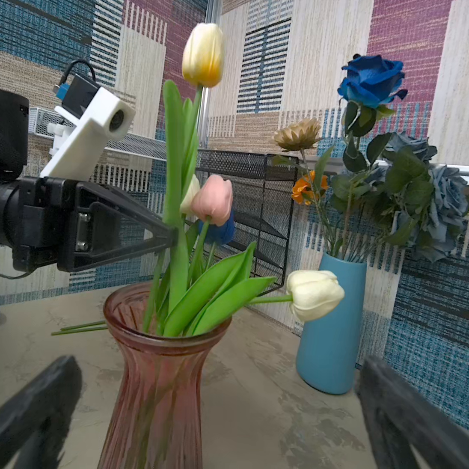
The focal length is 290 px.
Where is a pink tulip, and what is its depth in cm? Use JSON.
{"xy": [212, 199], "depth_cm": 24.3}
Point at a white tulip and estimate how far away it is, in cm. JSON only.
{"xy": [315, 290], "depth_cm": 21.8}
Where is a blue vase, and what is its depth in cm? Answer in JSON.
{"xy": [330, 342], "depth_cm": 48.3}
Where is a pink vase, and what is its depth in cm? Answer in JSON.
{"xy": [152, 436], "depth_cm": 20.7}
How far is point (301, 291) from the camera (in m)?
0.221
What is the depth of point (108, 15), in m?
0.736
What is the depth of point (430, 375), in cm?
52.8
